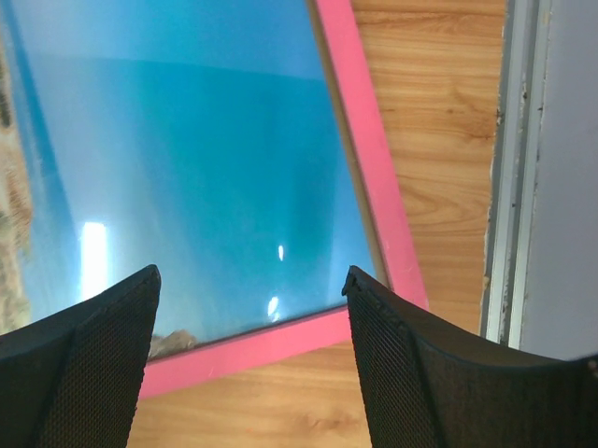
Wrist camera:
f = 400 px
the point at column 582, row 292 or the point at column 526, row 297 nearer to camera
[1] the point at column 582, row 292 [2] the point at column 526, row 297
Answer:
1
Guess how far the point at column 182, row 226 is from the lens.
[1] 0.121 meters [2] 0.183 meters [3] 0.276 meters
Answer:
3
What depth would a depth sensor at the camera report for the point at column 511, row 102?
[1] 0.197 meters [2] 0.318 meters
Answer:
2
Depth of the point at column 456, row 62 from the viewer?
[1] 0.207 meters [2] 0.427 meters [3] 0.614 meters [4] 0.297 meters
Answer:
4
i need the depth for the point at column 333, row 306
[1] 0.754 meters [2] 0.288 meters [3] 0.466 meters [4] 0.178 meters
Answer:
2
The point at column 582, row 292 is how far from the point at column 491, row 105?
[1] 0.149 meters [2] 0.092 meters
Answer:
1
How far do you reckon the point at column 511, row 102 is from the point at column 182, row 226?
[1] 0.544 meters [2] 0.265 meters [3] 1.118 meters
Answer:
2
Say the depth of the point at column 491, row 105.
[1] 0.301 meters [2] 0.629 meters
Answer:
1
